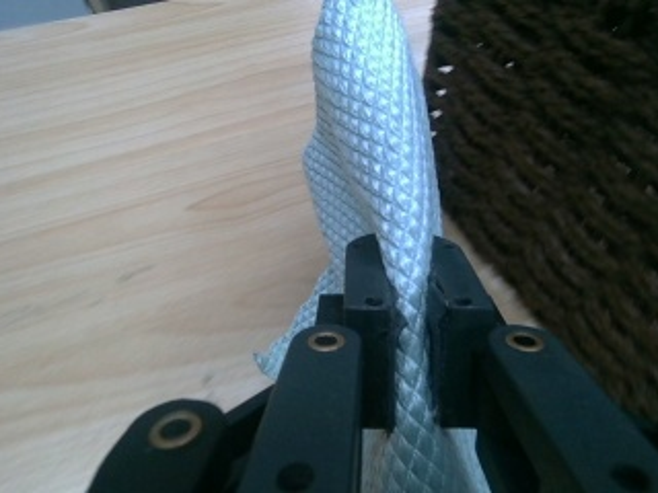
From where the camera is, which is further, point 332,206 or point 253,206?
point 253,206

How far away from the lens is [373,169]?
94 millimetres

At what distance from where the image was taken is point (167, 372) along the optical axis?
16.7cm

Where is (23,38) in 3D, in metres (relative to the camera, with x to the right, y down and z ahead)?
(-0.188, -0.129, 0.284)

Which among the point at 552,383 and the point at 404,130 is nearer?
the point at 552,383

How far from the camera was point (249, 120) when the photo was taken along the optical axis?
24.1cm

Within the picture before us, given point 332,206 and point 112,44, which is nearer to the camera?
point 332,206

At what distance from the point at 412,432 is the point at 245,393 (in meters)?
0.094

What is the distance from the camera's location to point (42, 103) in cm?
25.1

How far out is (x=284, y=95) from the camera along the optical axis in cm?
25.1

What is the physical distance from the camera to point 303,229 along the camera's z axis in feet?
0.659

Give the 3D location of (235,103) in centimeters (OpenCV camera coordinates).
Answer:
(-5.1, -7.8, 24.8)

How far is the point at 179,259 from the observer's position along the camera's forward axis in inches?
7.61

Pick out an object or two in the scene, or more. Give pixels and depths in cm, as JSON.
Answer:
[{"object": "cloth", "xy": [379, 175], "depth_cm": 9.4}]

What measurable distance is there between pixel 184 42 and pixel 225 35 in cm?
2.5

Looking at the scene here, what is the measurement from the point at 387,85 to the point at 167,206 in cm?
14.4

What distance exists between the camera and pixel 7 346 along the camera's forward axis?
17.4 centimetres

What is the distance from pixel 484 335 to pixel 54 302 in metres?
0.174
